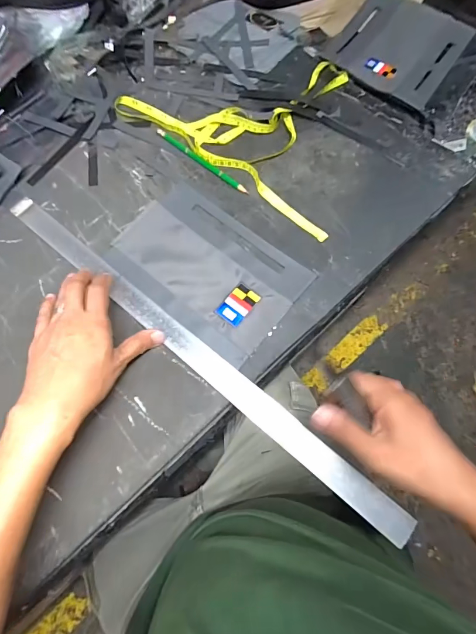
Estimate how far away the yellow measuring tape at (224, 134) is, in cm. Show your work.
Edge pixels: (115, 102), (329, 237)
Real size ≈ 36.6 cm
Size in pixels = sqrt((329 - 115)^2 + (237 - 102)^2) = 253 px
Focal length ≈ 360 px
Distance = focal length * real size / size in pixels = 360 * 36.6 / 253 = 52.1 cm
